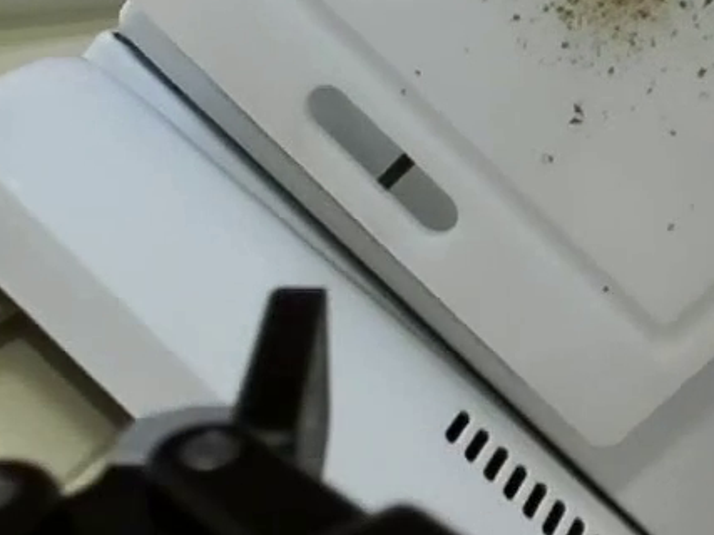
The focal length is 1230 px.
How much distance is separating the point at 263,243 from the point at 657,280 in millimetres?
156

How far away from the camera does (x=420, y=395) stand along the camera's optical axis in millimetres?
500

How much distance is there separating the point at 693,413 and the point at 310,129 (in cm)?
19.9

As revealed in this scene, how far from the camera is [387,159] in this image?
0.473 meters

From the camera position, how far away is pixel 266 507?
0.359 ft

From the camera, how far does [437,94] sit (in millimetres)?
458

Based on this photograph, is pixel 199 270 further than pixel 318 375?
Yes

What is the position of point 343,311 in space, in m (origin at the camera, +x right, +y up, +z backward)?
(-0.005, -0.018, -0.500)

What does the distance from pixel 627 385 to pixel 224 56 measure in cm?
20.2

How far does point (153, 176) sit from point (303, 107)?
0.066 metres

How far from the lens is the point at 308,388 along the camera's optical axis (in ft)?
0.442

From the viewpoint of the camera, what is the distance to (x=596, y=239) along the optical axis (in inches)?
18.15

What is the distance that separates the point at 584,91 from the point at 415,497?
6.57 inches

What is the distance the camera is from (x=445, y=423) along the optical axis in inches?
19.75

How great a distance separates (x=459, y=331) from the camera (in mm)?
507

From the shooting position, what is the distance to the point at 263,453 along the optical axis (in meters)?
0.118

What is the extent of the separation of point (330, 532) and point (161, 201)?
38.9 centimetres

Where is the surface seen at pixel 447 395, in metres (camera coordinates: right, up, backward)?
(0.038, -0.053, -0.509)

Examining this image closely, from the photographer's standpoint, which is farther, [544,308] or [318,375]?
[544,308]

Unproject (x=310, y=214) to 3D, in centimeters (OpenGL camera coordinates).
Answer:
(-1.9, 2.2, -51.8)
